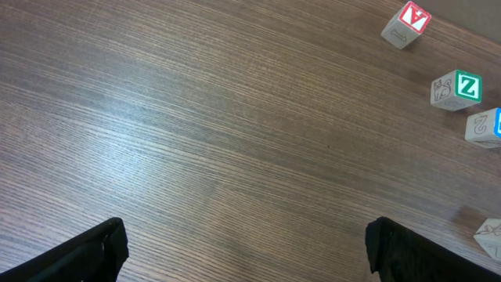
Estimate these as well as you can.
Relative to the hand, does the red drawing at (415, 16) fall on the left or right?
right

Tell the distance of the fingers tips to the blue-faced cube at (482, 134). Use cm. Number only.
29.3

on the wrist cam picture how far up or down is the red drawing at (415, 16) from where the fingers aim
Use cm. Number only. Count down as positive.
-7.4

Along the approach direction, how far must the gripper still advance to reach the red drawing at (415, 16)? Use cm. Number only.
22.6

